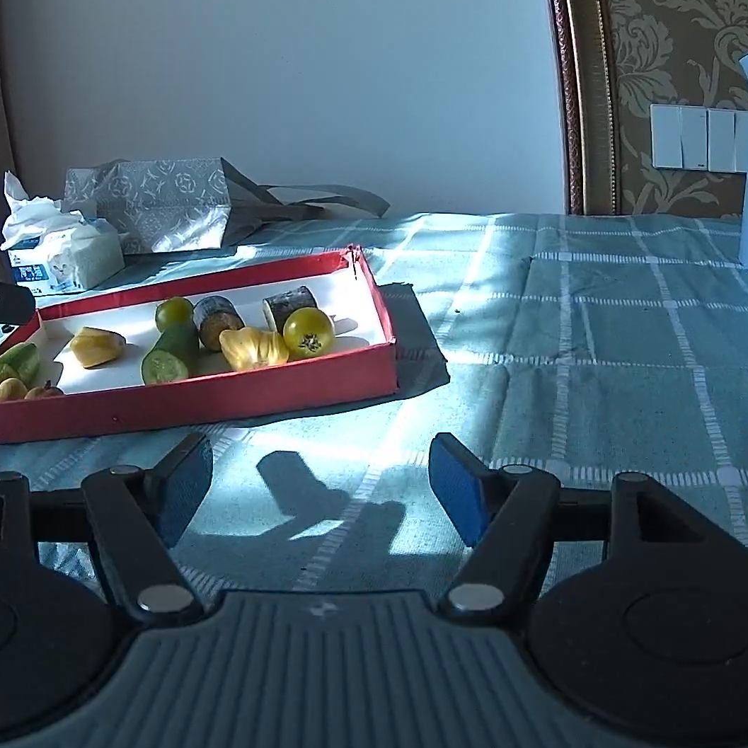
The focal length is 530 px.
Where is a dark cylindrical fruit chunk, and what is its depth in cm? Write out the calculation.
Location: (214, 315)
Edge pixels: (199, 336), (231, 304)
Apparent size = √((231 − 199)² + (336 − 304)²) = 45 px
Physical size ≈ 3.4 cm
Distance from the camera = focal length × physical size ÷ apparent size = 530 × 3.4 ÷ 45 = 40.0 cm
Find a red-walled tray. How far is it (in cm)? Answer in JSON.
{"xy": [107, 399], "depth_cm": 30.0}
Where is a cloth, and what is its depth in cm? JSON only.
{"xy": [603, 347], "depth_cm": 32.0}
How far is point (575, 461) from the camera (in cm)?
23.1
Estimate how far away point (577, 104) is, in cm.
61.4
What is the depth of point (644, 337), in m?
0.32
